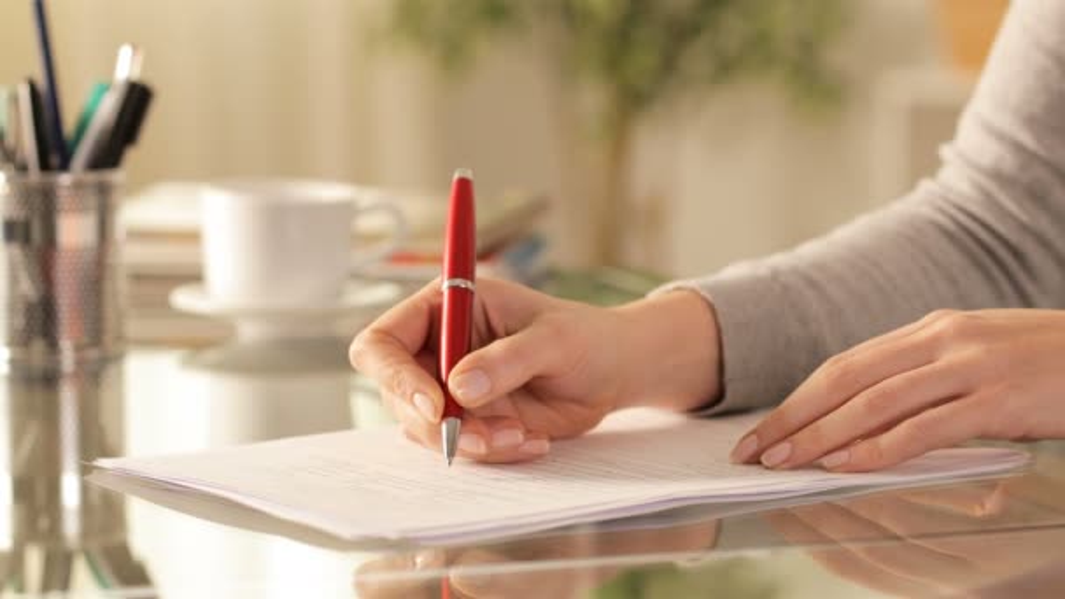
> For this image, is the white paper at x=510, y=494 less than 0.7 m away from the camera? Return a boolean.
false
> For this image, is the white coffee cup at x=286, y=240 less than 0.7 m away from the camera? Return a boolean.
false
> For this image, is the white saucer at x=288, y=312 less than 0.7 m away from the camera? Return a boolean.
false
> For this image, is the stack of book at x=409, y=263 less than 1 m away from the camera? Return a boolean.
false
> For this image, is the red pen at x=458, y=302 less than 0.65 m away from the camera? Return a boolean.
false
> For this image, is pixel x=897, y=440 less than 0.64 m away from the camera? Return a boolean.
false
